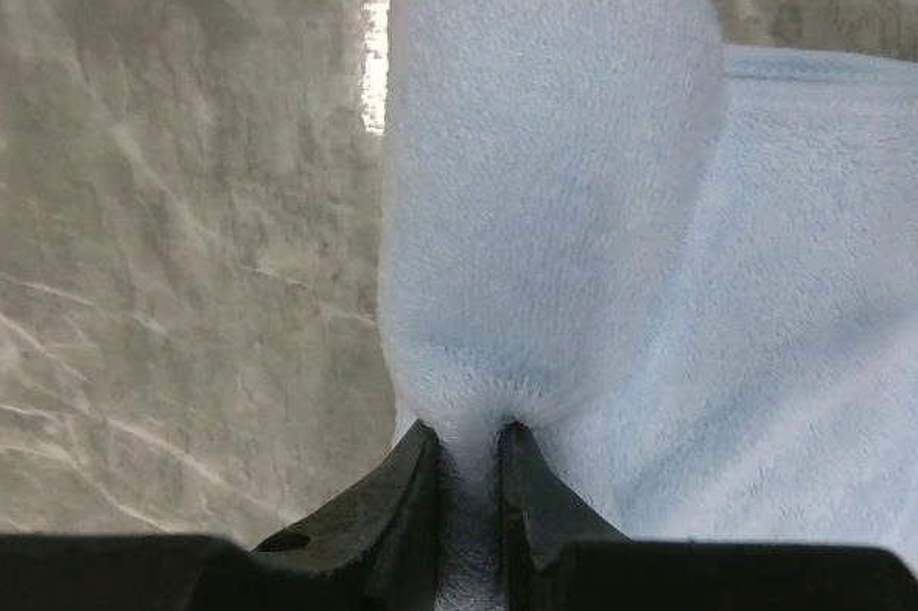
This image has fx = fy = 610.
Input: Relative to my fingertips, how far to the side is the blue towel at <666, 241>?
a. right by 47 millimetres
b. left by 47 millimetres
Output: a
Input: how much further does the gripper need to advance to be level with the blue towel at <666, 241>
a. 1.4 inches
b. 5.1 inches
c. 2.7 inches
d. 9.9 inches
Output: a
